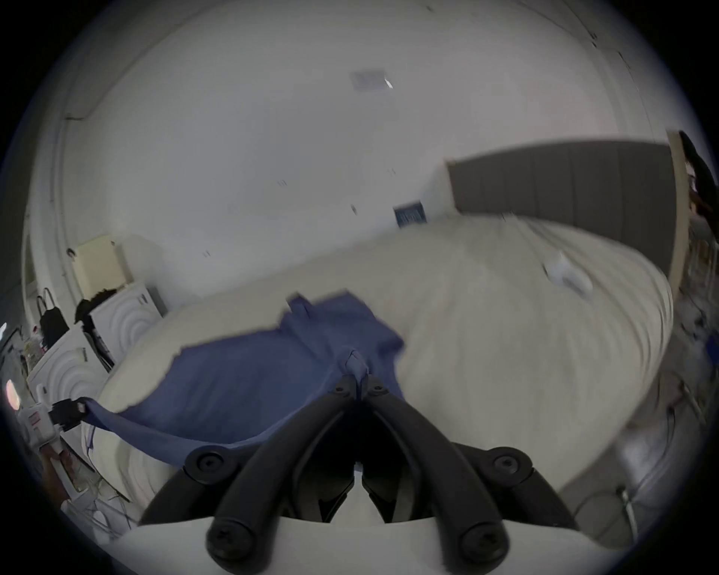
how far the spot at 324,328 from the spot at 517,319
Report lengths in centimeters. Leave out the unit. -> 35.5
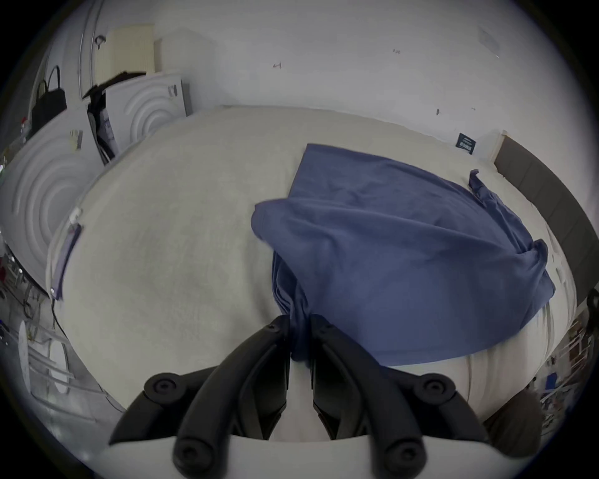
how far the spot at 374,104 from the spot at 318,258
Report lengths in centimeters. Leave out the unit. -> 108.3
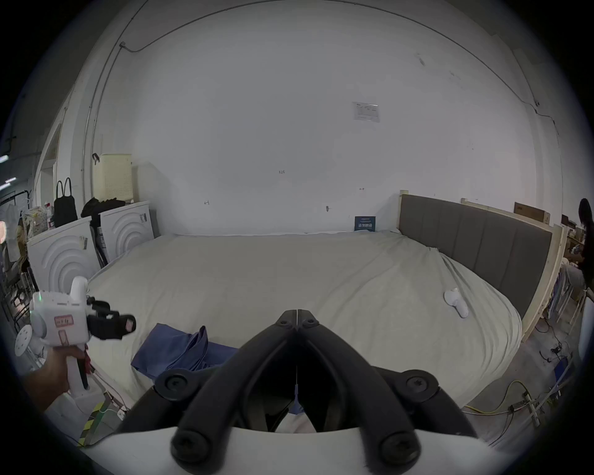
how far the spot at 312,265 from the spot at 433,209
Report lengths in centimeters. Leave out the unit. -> 77.2
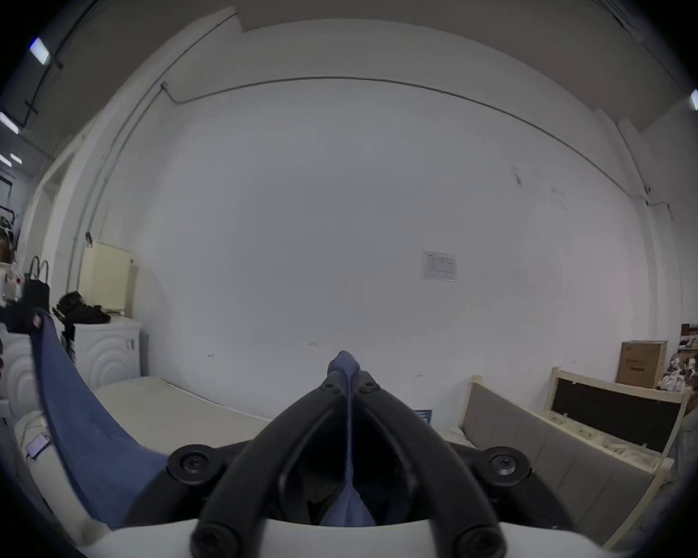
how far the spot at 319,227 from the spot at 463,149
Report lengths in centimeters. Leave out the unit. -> 126.2
